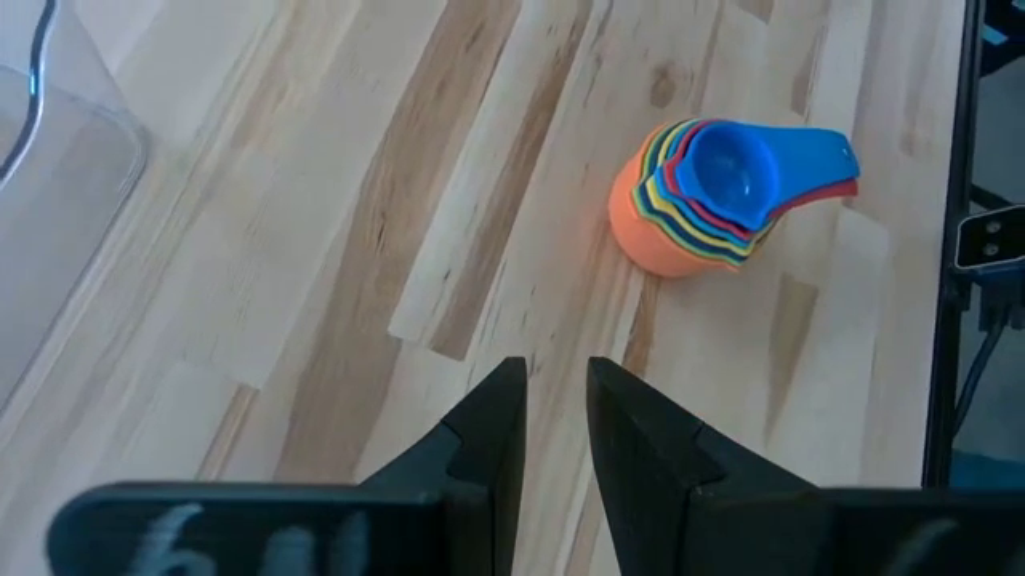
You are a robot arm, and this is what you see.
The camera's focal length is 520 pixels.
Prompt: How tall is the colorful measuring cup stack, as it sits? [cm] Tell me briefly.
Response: It's 7.4 centimeters tall.

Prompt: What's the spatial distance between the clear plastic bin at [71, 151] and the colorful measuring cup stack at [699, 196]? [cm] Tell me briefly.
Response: About 31.0 centimeters apart.

